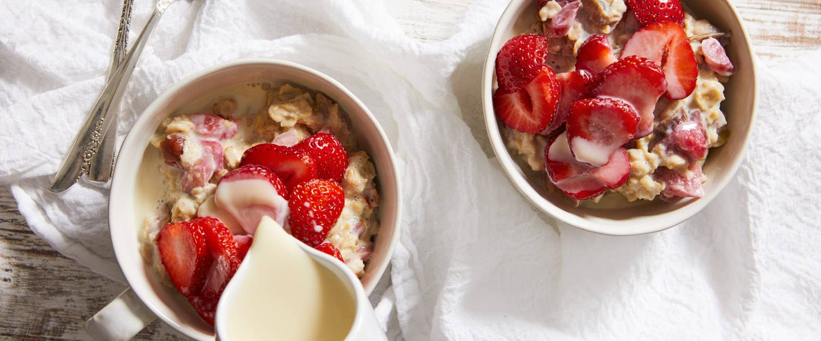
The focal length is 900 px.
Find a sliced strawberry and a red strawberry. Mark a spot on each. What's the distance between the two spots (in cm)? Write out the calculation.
Sliced strawberry: at (633, 87), depth ≈ 39.3 cm
Red strawberry: at (582, 172), depth ≈ 40.3 cm
Offset in the image plane ≈ 4.2 cm
Depth offset = 40.3 − 39.3 = 1.0 cm
Straight-line distance = √(offset in the image plane² + depth offset²) = √(4.2² + 1.0²) = 4.3 cm
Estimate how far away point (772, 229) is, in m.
0.476
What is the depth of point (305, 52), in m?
0.447
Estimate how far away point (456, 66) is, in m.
0.437
